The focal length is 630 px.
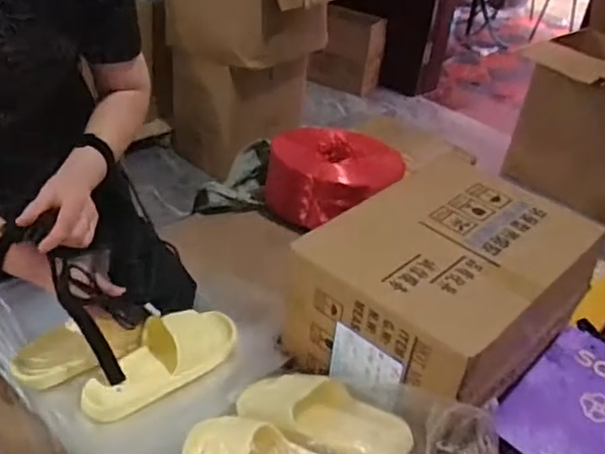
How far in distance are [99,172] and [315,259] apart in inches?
12.40

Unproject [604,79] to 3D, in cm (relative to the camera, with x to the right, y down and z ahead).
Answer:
(97.6, -47.6, 206.2)

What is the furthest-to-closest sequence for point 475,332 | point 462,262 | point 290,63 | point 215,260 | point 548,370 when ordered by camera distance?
point 290,63 → point 215,260 → point 548,370 → point 462,262 → point 475,332

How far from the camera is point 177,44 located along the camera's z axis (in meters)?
2.202

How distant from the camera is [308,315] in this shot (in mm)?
846

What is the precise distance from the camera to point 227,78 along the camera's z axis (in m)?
2.172

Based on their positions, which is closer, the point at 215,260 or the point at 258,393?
the point at 258,393

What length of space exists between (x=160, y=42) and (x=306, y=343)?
1.712 meters

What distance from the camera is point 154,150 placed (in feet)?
7.980

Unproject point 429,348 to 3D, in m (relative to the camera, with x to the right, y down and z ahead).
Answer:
(0.145, 0.140, 0.727)

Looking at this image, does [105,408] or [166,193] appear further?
[166,193]

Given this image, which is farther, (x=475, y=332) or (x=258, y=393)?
(x=258, y=393)

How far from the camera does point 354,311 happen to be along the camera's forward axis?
2.579 feet

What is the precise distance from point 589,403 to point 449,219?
1.073 ft

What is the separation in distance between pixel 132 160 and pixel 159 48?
0.430m

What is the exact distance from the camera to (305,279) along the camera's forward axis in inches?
32.36

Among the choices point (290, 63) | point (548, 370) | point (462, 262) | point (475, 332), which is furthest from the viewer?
point (290, 63)

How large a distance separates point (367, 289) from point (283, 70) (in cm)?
155.5

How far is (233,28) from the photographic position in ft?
6.753

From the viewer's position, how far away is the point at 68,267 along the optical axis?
0.831 metres

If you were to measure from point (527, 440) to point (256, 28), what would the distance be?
1.558m

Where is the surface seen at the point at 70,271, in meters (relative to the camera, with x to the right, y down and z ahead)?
(-0.310, 0.059, 0.830)

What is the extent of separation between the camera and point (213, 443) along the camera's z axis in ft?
2.447
